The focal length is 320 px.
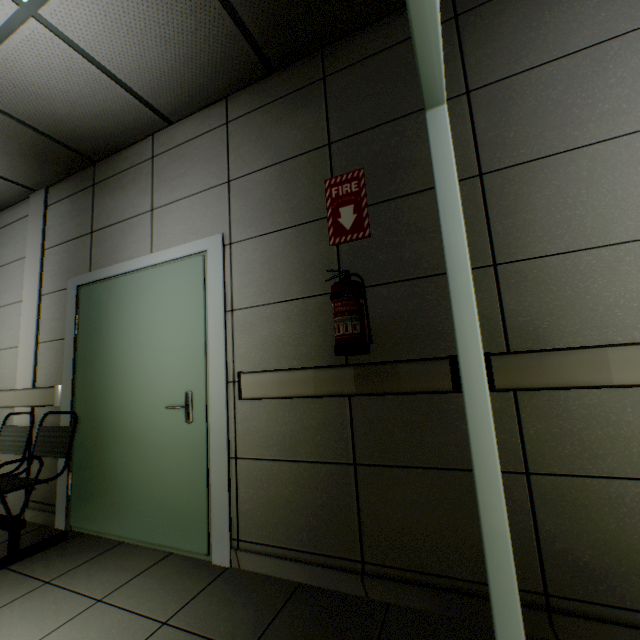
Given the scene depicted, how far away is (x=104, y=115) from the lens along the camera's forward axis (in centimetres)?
256

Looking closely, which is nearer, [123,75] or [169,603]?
[169,603]

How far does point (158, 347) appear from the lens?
8.09 ft

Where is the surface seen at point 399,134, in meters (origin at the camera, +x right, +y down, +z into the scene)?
(0.47, -1.09, 1.87)

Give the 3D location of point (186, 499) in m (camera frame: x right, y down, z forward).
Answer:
(-0.91, 1.23, 2.19)

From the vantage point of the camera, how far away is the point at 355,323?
167 cm

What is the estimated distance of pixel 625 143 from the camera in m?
1.43

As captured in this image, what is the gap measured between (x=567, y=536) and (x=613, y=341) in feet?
2.80

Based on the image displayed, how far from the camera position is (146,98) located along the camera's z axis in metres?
2.43

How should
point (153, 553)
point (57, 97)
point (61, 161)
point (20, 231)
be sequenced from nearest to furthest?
point (153, 553) < point (57, 97) < point (61, 161) < point (20, 231)

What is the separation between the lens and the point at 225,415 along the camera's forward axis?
2.12 metres

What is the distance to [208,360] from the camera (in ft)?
7.32

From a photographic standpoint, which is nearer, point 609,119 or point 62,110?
point 609,119

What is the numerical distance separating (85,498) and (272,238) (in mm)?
2610

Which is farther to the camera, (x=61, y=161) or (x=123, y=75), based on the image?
(x=61, y=161)

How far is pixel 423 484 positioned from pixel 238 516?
1.20 meters

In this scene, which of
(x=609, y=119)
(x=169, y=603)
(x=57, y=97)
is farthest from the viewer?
(x=57, y=97)

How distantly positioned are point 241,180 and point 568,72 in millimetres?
1950

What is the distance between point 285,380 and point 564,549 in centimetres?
151

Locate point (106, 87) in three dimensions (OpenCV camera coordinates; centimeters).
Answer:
(-155, -168, 232)

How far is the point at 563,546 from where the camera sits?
1362 mm

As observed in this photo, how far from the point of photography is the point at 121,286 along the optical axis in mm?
2730

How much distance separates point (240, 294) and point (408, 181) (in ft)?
4.21
